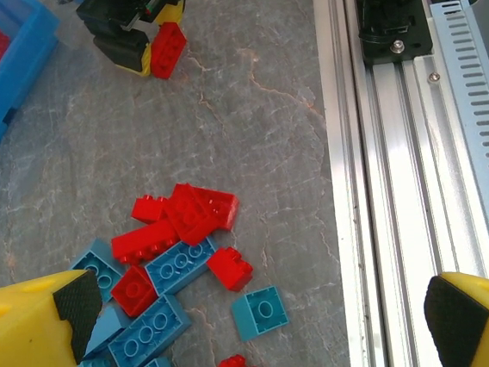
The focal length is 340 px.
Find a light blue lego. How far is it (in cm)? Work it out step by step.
Position in the image: (259, 313)
Endpoints: (235, 321), (281, 303)
Size in the image = √((281 − 235)² + (321 − 303)²) = 49 px
True size ≈ 4.1 cm
Distance from the camera = focal length × true size ÷ size in the image = 340 × 4.1 ÷ 49 = 28.4 cm
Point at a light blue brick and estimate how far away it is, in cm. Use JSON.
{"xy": [114, 320], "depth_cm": 28.7}
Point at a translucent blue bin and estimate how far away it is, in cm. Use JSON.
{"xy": [15, 13], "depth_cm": 47.9}
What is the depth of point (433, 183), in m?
0.30
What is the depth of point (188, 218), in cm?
29.9
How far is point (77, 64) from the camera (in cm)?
48.2
